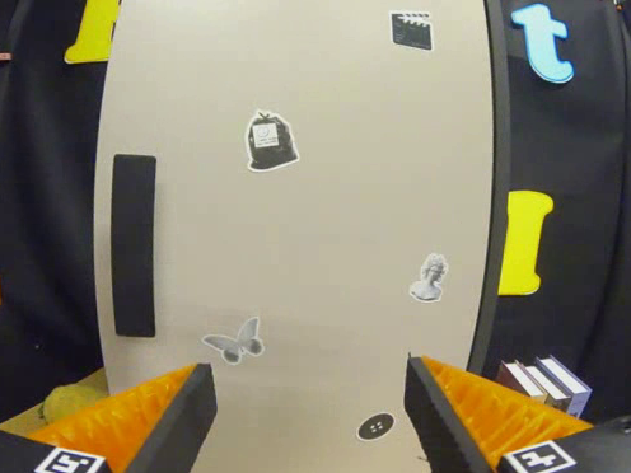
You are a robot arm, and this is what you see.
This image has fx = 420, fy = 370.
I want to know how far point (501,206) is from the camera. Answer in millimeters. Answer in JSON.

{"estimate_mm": 323}

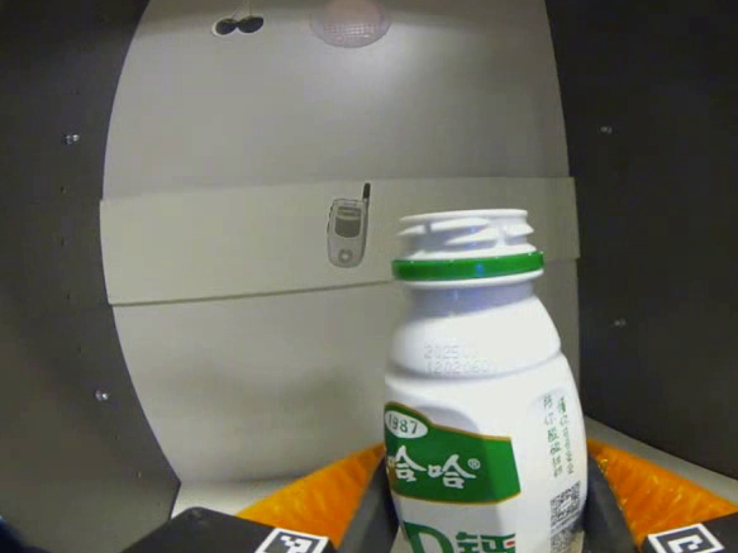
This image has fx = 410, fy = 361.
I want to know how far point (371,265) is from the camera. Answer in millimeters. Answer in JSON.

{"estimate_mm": 263}

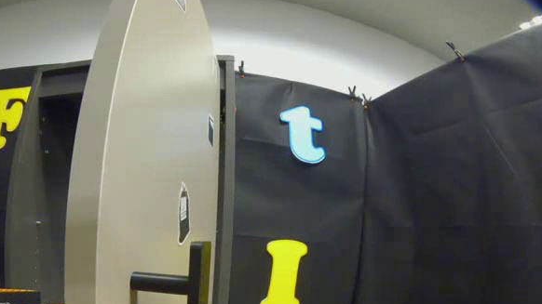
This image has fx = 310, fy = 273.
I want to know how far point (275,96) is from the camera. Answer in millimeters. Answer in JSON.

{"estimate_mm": 1082}

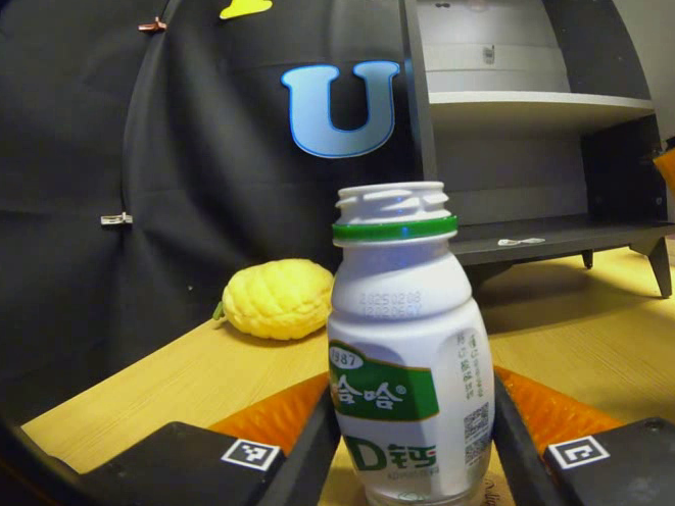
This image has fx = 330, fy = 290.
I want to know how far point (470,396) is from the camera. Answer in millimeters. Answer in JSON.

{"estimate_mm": 90}

